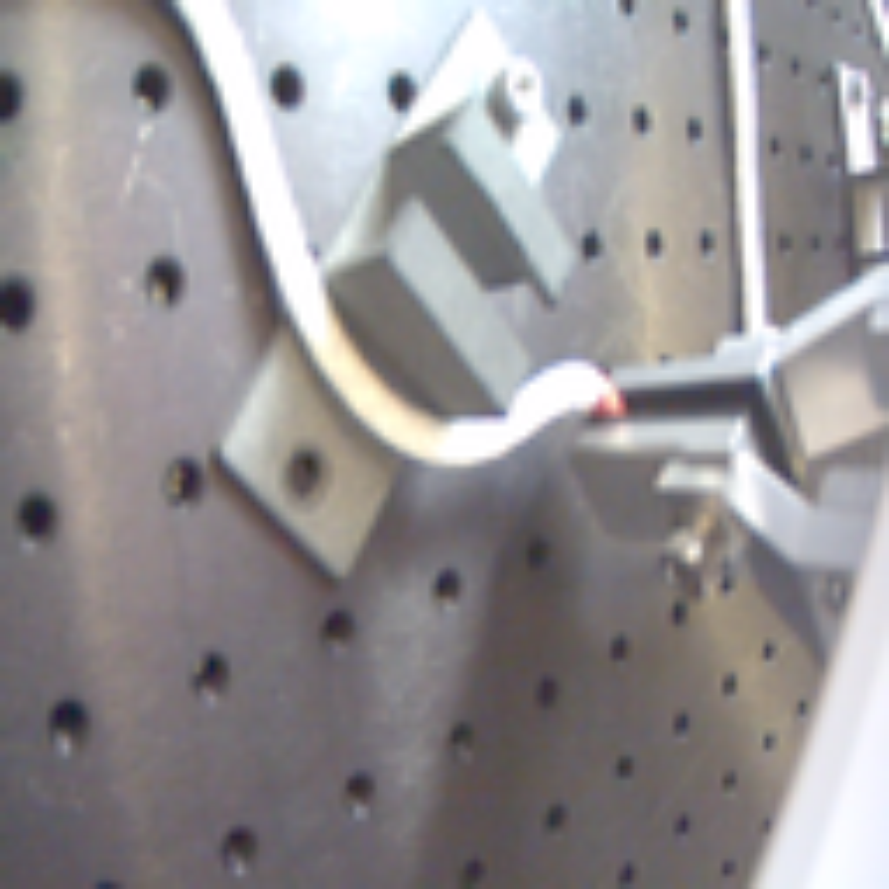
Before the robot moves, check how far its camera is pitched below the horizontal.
approx. 54°
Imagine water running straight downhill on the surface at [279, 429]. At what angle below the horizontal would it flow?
approx. 1°
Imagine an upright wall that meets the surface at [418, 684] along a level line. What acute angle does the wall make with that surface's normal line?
approx. 0°
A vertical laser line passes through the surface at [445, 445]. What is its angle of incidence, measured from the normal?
approx. 7°
